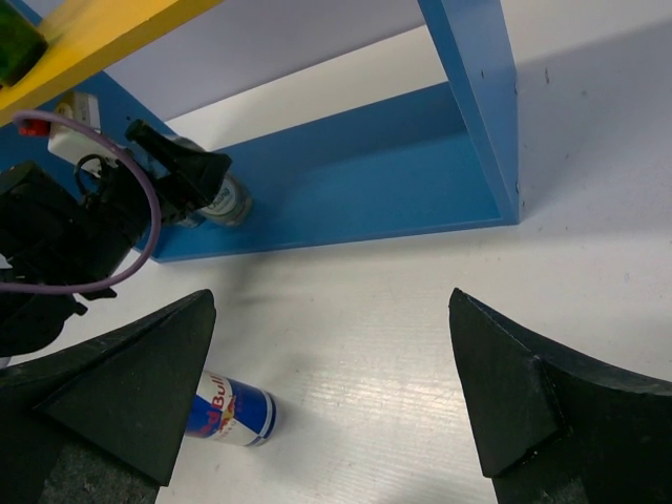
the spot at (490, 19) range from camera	32 cm
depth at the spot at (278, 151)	58 cm
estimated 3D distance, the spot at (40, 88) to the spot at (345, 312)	32 cm
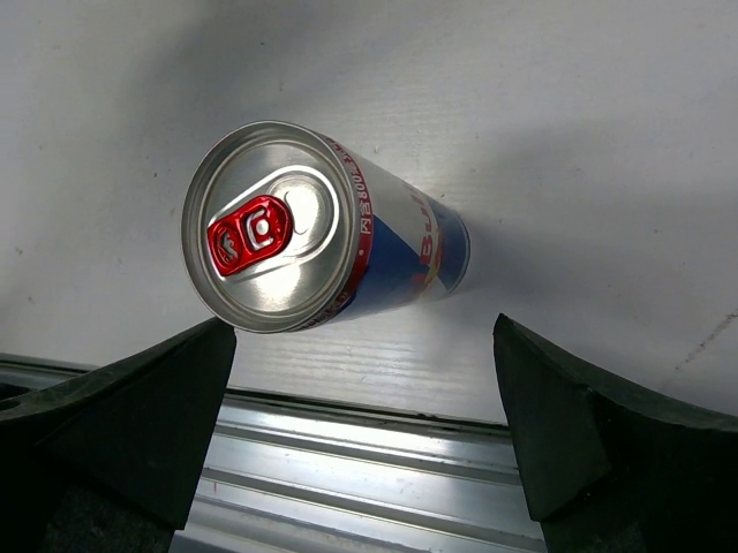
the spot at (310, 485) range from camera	25 cm
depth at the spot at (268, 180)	11 cm
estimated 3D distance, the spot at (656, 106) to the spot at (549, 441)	16 cm
